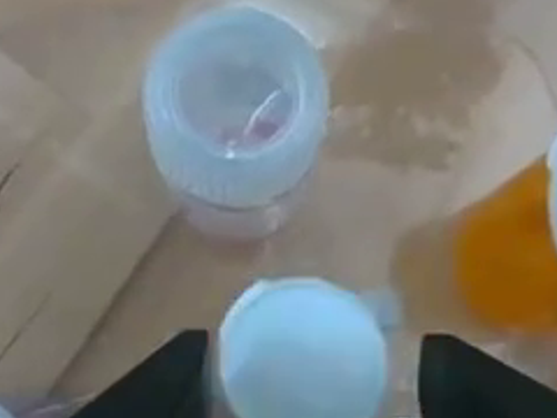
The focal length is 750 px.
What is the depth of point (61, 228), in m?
0.192
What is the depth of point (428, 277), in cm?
19.1
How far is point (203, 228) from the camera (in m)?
0.192
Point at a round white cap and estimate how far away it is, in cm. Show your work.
Location: (235, 101)
Endpoints: (236, 8), (236, 207)
Apparent size = 207 − 8 = 199 px
True size ≈ 3.5 cm
Depth = focal length × true size / apparent size = 750 × 3.5 / 199 = 13.2 cm
